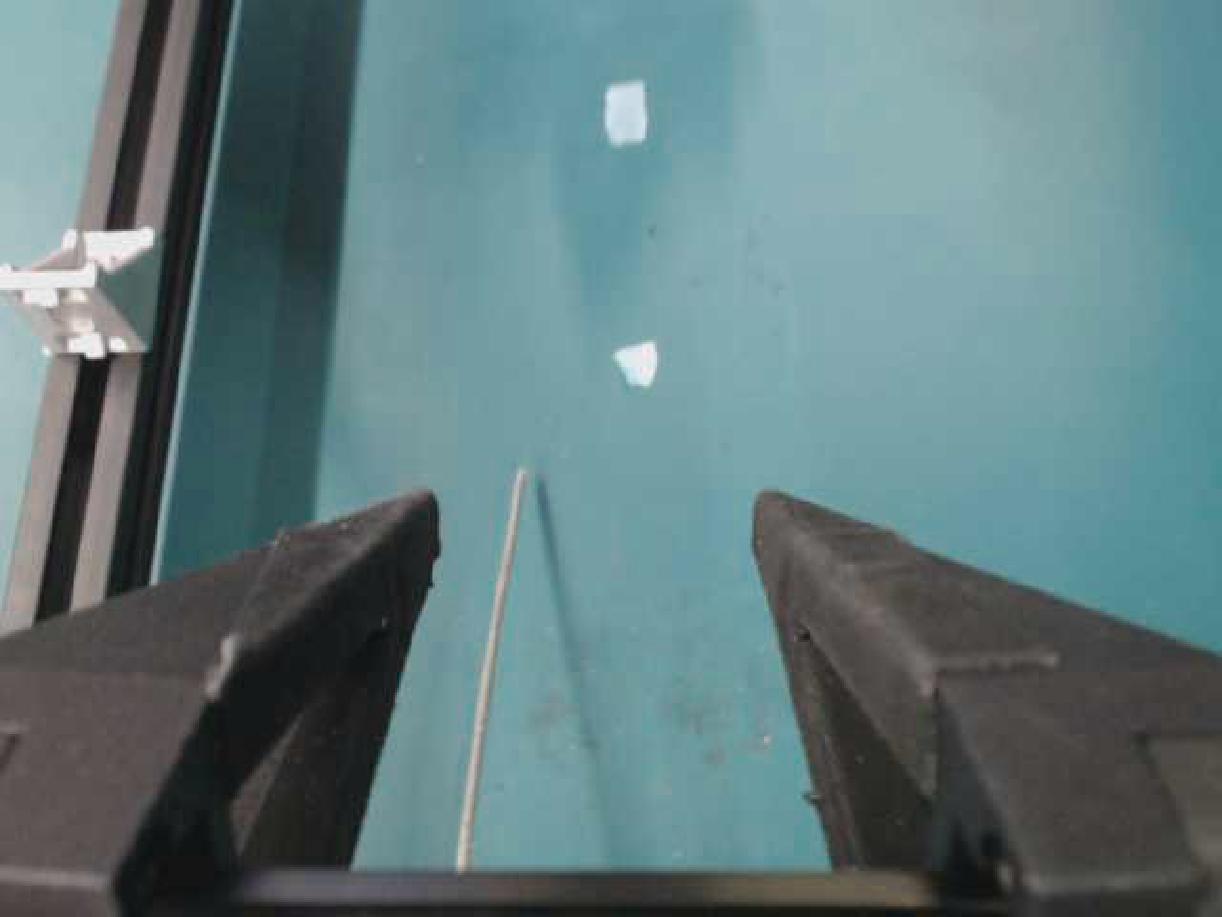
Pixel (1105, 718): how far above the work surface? 19.4 cm
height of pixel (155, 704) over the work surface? 19.5 cm
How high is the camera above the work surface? 26.1 cm
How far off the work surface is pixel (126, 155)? 3.5 cm
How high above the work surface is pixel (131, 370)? 3.7 cm
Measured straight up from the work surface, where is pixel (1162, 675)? 19.1 cm
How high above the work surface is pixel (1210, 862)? 20.2 cm
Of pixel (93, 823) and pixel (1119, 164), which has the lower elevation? Pixel (1119, 164)
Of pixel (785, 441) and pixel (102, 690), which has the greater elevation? Pixel (102, 690)
